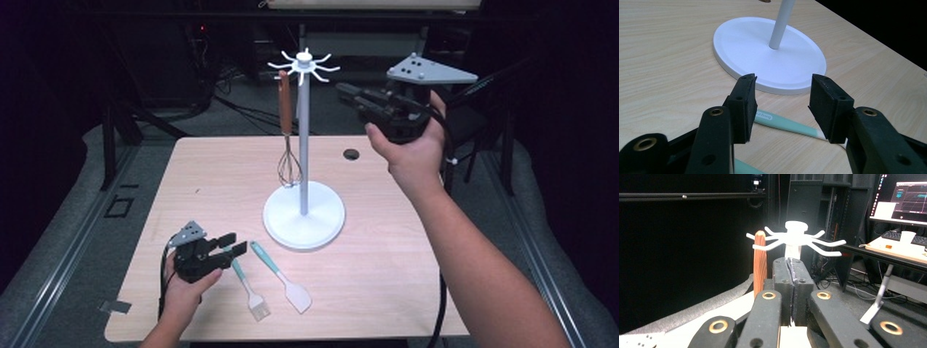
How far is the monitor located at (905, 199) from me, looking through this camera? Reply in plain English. Relative to the camera, the monitor located at (905, 199) sits at a depth of 118 cm.
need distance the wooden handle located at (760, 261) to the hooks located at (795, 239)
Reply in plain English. The actual distance between the wooden handle located at (760, 261) and the hooks located at (795, 239) is close to 6 cm.
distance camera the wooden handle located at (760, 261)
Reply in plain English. In camera coordinates, the wooden handle located at (760, 261) has a depth of 20 cm.
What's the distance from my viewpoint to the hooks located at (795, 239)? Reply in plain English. The distance between the lens and the hooks located at (795, 239) is 17 cm.
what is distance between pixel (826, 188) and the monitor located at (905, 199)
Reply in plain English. Straight-line distance, pixel (826, 188) to the monitor located at (905, 199): 86 cm.
